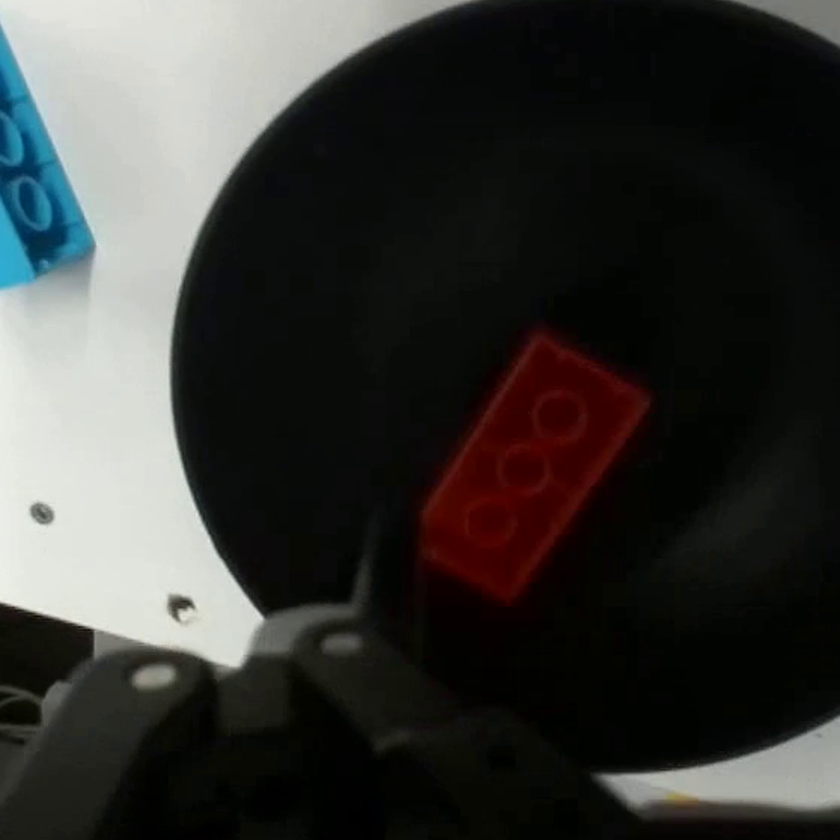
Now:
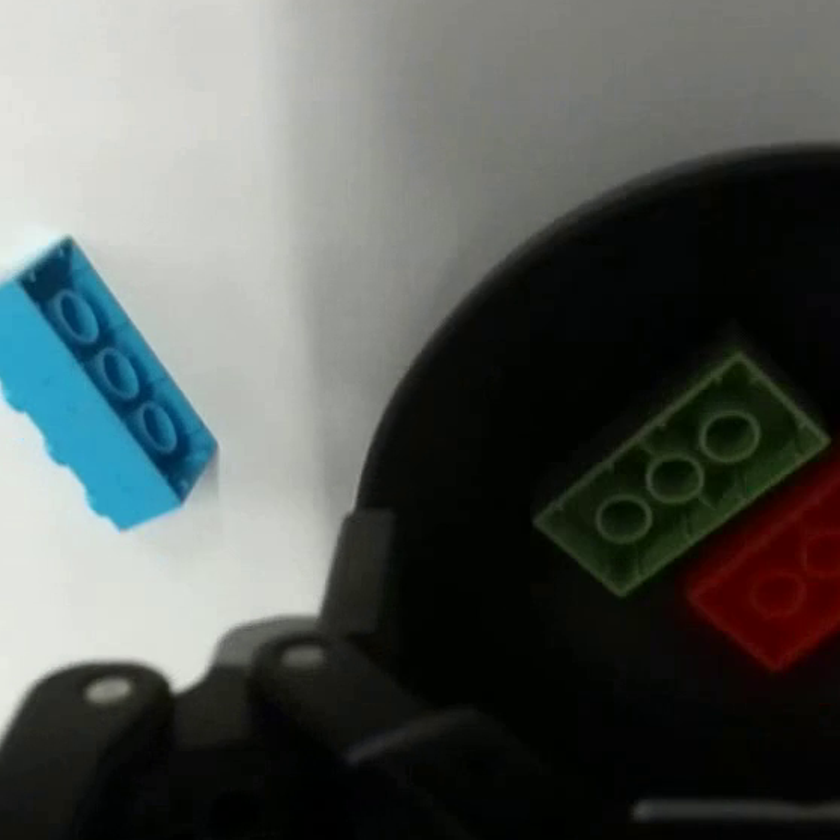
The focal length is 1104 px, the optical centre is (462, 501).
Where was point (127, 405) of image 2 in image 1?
[5, 172]
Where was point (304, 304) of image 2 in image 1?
[202, 116]
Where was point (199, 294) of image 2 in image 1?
[103, 84]
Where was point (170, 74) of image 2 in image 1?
out of view
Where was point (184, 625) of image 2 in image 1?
[35, 430]
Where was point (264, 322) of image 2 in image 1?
[161, 127]
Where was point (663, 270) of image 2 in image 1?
[542, 141]
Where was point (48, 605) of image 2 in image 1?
out of view
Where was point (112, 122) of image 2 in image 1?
out of view
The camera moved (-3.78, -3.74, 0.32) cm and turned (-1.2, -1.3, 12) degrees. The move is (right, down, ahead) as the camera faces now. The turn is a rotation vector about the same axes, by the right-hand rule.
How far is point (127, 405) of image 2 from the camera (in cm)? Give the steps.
Match in image 1: (5, 172)
Lens distortion: small
With the camera's turn undone = (5, 172) rotated by (1.2, 1.3, -12) degrees = (-29, 250)
Shift in x = -29 - 127 = -156 px
Pixels from centre = -29 - 462 = -491 px
Depth = (focal length * move right - pixels from centre * move ahead) / shift = (1104 * (-3.78) - (-491) * 0.32) / (-156) = (-4173.12 - (-157.12)) / (-156) = -4016 / (-156) = 25.7 cm
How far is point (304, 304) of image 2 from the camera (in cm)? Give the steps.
Match in image 1: (202, 116)
Lens distortion: small
With the camera's turn undone = (202, 116) rotated by (1.2, 1.3, -12) degrees = (150, 153)
Shift in x = 150 - 304 = -154 px
Pixels from centre = 150 - 462 = -312 px
Depth = (focal length * move right - pixels from centre * move ahead) / shift = (1104 * (-3.78) - (-312) * 0.32) / (-154) = (-4173.12 - (-99.84)) / (-154) = -4073.28 / (-154) = 26.4 cm
